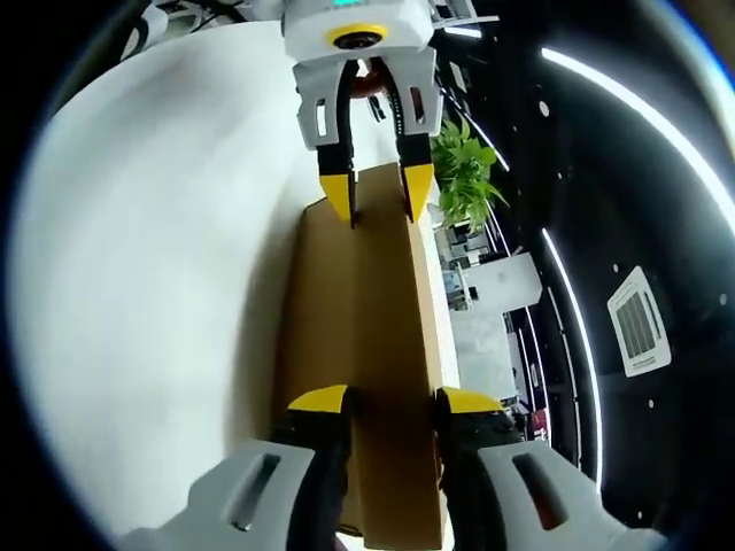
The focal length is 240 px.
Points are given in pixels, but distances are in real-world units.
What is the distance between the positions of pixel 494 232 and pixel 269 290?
217.17 inches

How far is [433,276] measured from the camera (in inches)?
34.67

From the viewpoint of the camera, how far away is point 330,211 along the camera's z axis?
21.6cm

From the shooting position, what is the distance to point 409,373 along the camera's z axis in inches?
4.26

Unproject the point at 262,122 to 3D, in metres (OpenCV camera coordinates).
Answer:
(-0.140, -0.177, 0.201)

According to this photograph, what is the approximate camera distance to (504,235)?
489.9 centimetres

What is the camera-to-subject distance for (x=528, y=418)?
2.381m

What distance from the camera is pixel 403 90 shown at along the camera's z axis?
120 millimetres

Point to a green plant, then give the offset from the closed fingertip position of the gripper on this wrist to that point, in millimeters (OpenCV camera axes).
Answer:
[465,172], offset (220, -370, 504)

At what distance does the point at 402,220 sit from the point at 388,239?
1.8cm

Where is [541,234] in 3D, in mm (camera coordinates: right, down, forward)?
(2912, -848, 3812)

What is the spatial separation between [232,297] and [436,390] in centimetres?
14.3

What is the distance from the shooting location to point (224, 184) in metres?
0.150

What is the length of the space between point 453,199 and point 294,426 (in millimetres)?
710

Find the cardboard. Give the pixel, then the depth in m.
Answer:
(368, 310), 0.137 m

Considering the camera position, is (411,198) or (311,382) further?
(411,198)

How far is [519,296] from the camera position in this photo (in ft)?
15.884

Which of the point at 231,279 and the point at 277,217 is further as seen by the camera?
the point at 277,217

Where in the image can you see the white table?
(161,287)

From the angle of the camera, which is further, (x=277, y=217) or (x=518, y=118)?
(x=518, y=118)
